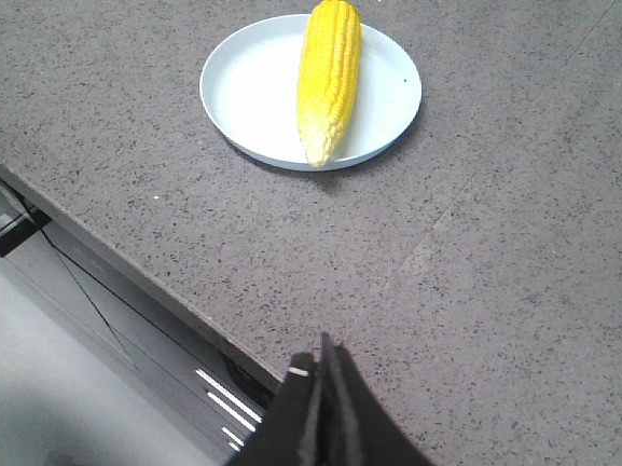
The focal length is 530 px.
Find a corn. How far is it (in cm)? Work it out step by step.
Position in the image: (330, 62)
Endpoints: (299, 81), (356, 86)
Apparent span = sqrt((356 - 299)^2 + (86 - 81)^2) = 57 px
Real span: about 4.5 cm
Distance = focal length * real span / apparent span = 530 * 4.5 / 57 = 41.8 cm
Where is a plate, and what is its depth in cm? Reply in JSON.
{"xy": [248, 80], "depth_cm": 46.6}
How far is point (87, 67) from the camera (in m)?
0.474
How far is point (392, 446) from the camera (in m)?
0.077
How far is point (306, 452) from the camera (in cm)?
7.6
